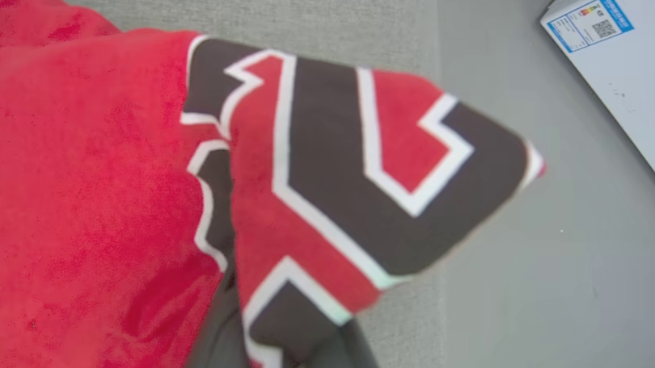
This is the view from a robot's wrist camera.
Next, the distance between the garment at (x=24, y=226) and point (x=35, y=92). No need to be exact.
4 cm
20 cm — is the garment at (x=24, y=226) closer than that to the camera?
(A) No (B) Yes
(B) Yes
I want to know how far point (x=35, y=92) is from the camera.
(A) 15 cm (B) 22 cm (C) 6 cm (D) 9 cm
(D) 9 cm
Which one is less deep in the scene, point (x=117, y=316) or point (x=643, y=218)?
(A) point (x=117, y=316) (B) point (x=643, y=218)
(A) point (x=117, y=316)
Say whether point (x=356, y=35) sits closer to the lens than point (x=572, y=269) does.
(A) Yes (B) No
(A) Yes
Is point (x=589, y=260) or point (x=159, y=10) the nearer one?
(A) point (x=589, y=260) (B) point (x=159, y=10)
(B) point (x=159, y=10)
